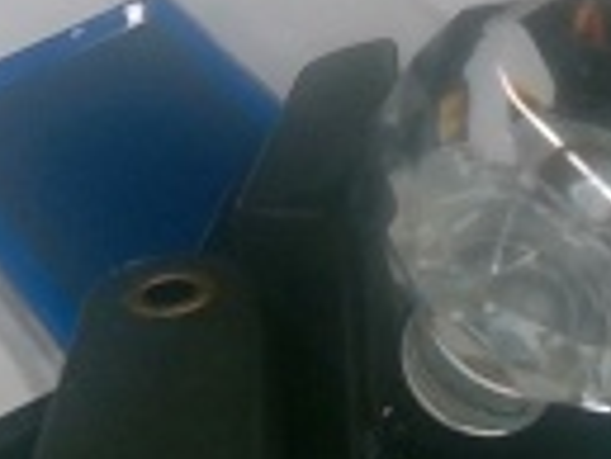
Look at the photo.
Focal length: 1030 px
**Does the surface at <333, 451> lie farther from the camera than the surface at <158, 87>?**
no

**Does the surface at <78, 63> lie farther from the camera than the surface at <580, 253>?**
yes

**Does the surface at <139, 361> lie farther from the camera than the surface at <73, 68>?**
no

**What's the distance to the surface at <158, 428> from the camera position in millimeters?**
~61 millimetres

